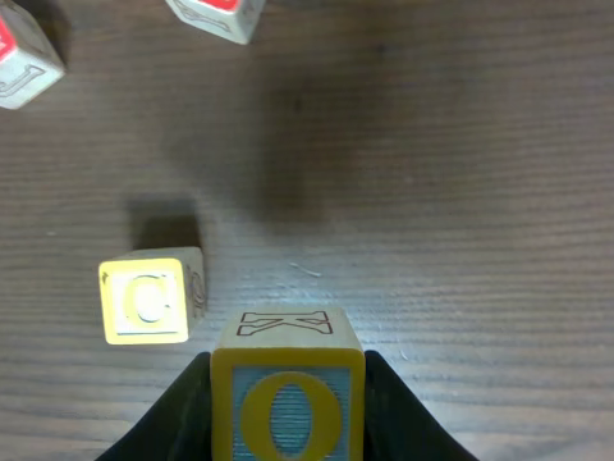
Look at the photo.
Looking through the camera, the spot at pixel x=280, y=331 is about 8.6 cm away.
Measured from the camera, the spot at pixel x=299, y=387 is 7.5 cm away.
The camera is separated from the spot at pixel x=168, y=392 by 7.3 cm.
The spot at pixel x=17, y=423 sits 17.7 cm from the camera.
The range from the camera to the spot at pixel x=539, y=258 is 17.2 cm.
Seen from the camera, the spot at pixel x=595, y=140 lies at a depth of 16.8 cm.
